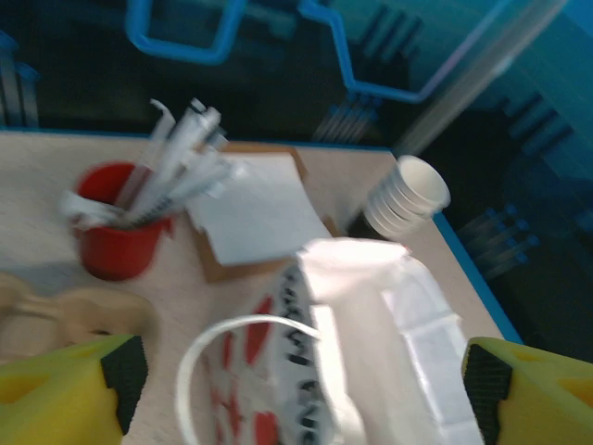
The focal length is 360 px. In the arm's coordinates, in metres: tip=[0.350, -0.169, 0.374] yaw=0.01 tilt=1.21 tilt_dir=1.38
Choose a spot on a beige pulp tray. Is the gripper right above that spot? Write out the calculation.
Beige pulp tray: pixel (38, 324)
Where the gripper would land: below the image
Error right in the image ≈ -0.109 m
Error up in the image ≈ 0.089 m
Image right, in the arm's axes = (cos(yaw), sin(yaw)) = (cos(0.01), sin(0.01)) = (1.000, 0.010)
Image up, in the arm's axes = (-sin(yaw), cos(yaw)) = (-0.010, 1.000)
Move = error right · image right + error up · image up = -0.109 · (1.000, 0.010) + 0.089 · (-0.010, 1.000) = (-0.110, 0.088) m
New position = tip + move = (0.350, -0.169) + (-0.110, 0.088) = (0.240, -0.081) m
Length of the move = √((-0.110)² + 0.088²) = 0.141 m
Lined up (within 0.02 m)? 0.141 ≥ 0.02, so no
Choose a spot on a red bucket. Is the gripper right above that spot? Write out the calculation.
Red bucket: pixel (114, 255)
Where the gripper would land: below the image
Error right in the image ≈ -0.075 m
Error up in the image ≈ 0.182 m
Image right, in the arm's axes = (cos(yaw), sin(yaw)) = (cos(0.01), sin(0.01)) = (1.000, 0.010)
Image up, in the arm's axes = (-sin(yaw), cos(yaw)) = (-0.010, 1.000)
Move = error right · image right + error up · image up = -0.075 · (1.000, 0.010) + 0.182 · (-0.010, 1.000) = (-0.077, 0.181) m
New position = tip + move = (0.350, -0.169) + (-0.077, 0.181) = (0.273, 0.012) m
Length of the move = √((-0.077)² + 0.181²) = 0.197 m
Lined up (within 0.02 m)? 0.197 ≥ 0.02, so no
